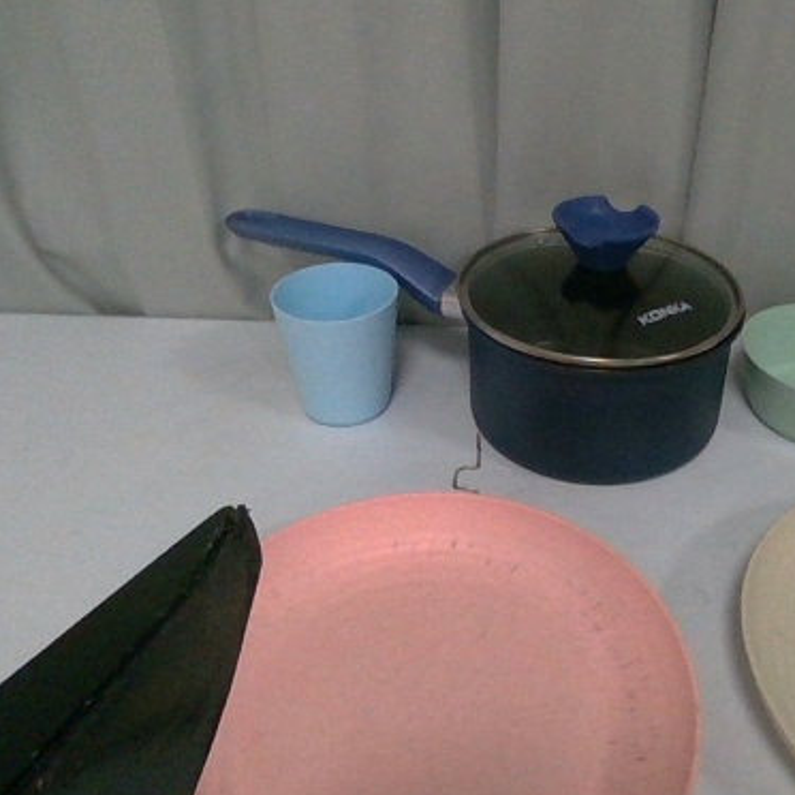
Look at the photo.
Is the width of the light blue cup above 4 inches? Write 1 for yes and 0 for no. 0
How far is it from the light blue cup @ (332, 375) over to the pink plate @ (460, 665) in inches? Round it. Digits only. 8
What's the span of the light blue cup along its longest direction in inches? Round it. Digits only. 4
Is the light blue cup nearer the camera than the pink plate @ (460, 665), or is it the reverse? pink plate
